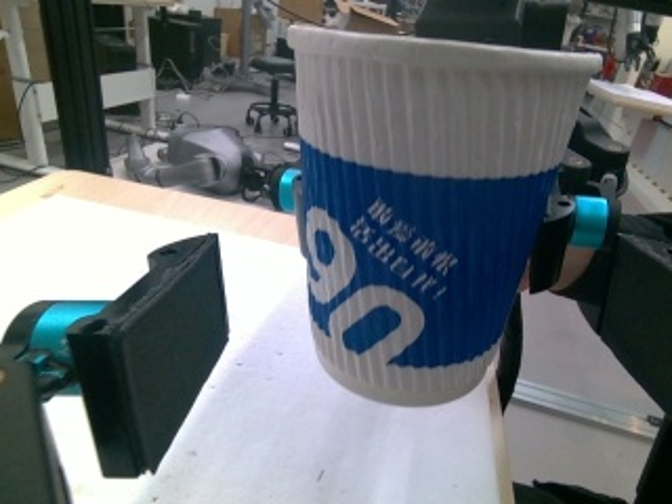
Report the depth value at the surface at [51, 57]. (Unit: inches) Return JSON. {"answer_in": 45.1}
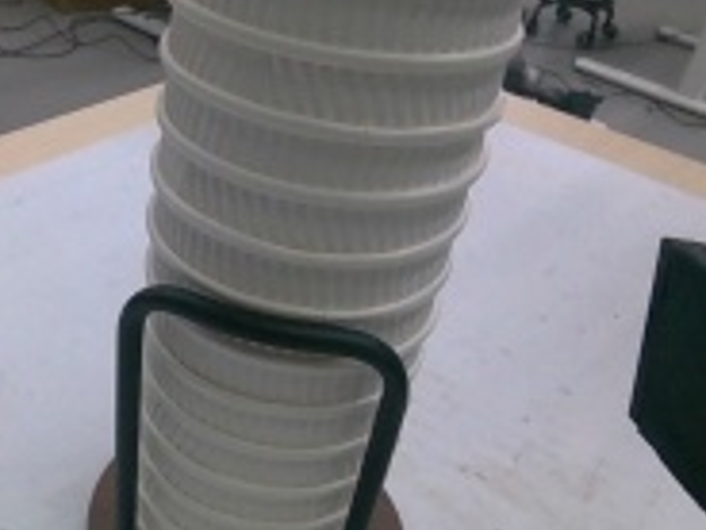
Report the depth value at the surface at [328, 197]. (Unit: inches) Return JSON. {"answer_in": 6.6}
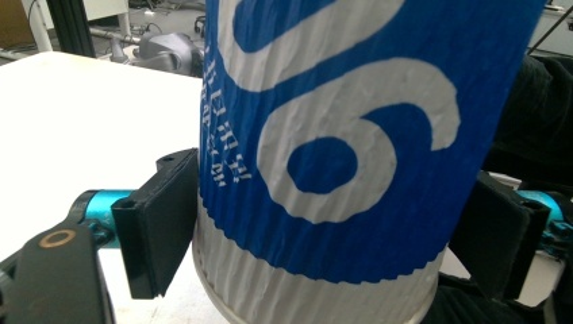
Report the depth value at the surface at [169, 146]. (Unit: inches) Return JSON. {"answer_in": 13.3}
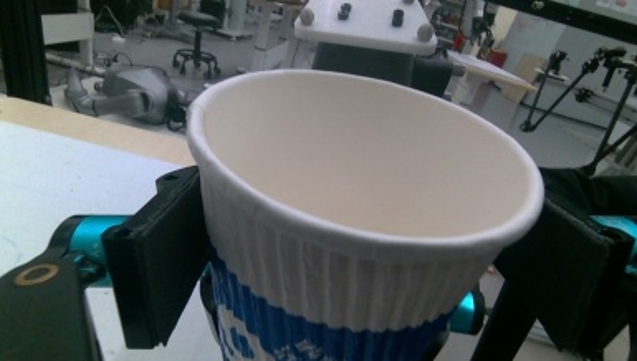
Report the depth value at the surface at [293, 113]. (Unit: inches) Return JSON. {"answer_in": 4.0}
